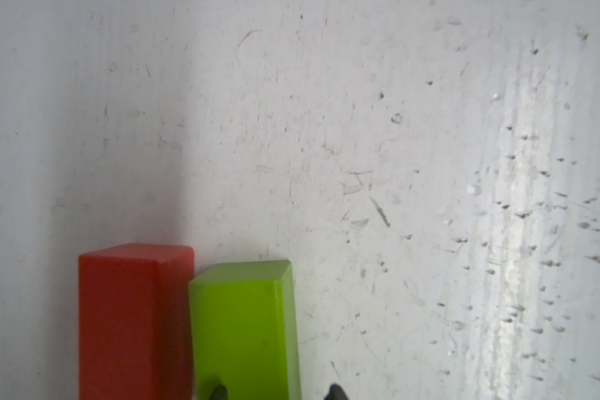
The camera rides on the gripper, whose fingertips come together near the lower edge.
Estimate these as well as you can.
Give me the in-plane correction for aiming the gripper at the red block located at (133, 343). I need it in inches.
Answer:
Left: 1.8 in / up: 0.3 in
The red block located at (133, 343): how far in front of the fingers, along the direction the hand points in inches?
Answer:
0.5 in
